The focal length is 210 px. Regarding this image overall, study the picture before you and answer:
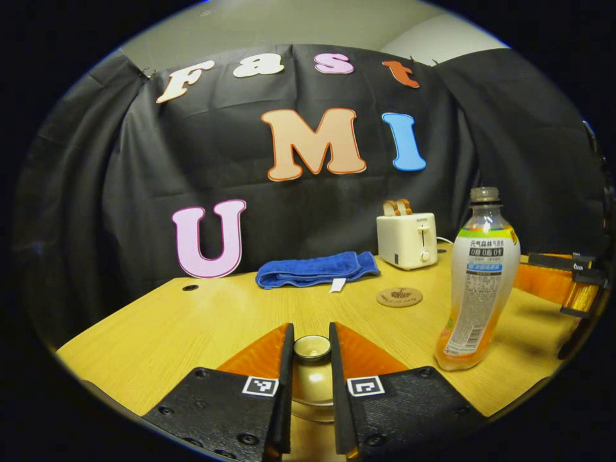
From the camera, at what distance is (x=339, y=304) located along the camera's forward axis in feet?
1.20

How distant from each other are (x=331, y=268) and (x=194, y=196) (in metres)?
0.57

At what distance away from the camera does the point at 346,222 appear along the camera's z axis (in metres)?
0.73

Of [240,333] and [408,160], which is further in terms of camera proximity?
[408,160]

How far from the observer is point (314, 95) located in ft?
2.24

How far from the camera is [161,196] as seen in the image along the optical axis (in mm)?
654

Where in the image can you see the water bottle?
(478, 292)

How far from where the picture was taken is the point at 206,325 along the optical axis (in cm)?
30.5

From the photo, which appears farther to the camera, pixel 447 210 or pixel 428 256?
pixel 447 210

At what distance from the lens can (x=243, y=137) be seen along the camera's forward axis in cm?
67.7

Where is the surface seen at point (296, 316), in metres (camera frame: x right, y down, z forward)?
(-0.021, 0.173, 0.336)

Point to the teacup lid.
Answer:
(312, 347)

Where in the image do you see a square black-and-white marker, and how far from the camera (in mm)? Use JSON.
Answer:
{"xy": [260, 385], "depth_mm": 67}

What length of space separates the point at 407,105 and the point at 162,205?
3.908 feet

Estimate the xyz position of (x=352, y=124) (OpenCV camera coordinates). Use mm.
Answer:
(175, -481, 704)

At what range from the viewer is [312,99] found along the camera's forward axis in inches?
26.94

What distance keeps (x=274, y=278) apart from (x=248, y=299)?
0.372 feet

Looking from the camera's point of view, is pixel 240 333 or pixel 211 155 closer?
pixel 240 333

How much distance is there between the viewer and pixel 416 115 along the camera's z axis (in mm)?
724

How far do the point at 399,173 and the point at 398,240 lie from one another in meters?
0.39
